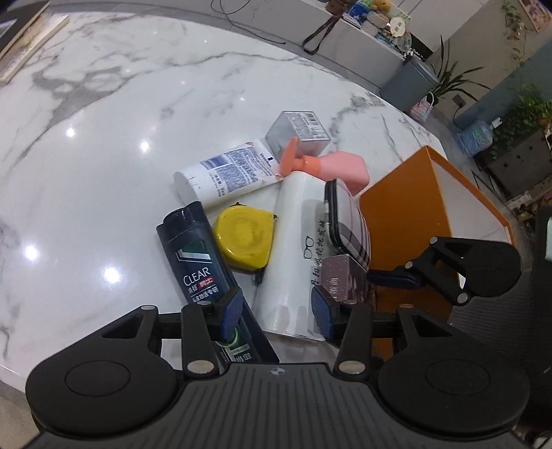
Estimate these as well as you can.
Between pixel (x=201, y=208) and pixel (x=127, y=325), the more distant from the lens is pixel (x=201, y=208).
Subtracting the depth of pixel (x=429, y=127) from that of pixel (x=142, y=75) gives -57.4 in.
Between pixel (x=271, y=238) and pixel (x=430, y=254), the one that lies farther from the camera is pixel (x=271, y=238).
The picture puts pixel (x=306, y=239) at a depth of 8.7 in.
